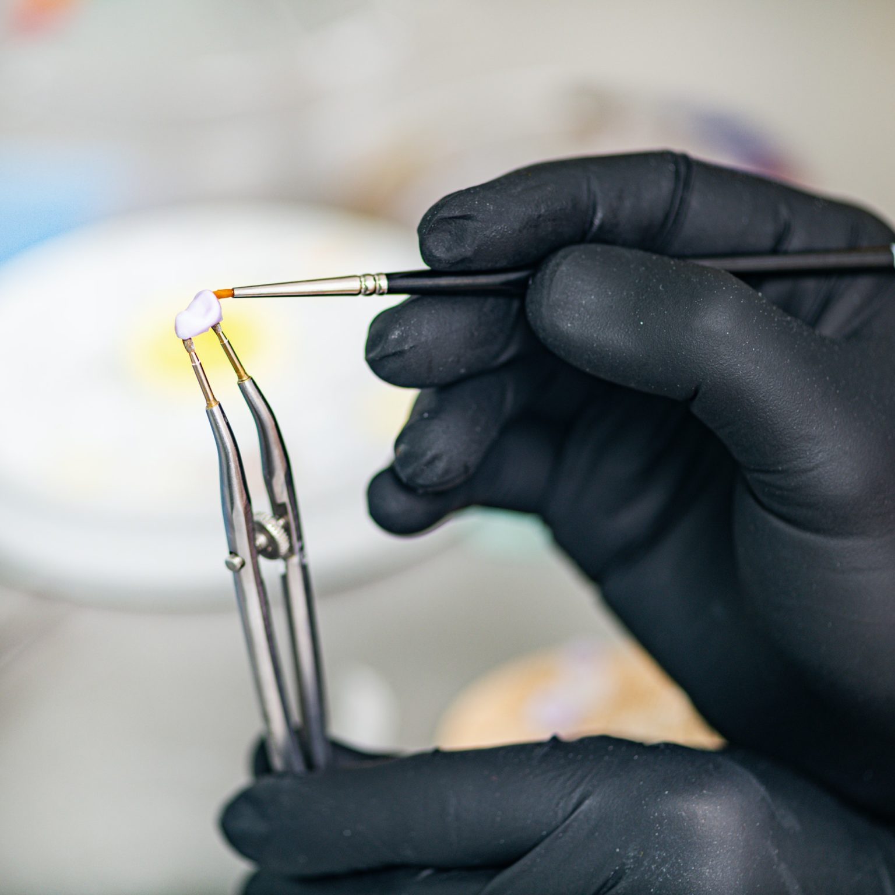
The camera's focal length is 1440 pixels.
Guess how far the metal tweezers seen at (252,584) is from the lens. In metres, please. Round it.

That's 0.26 metres.

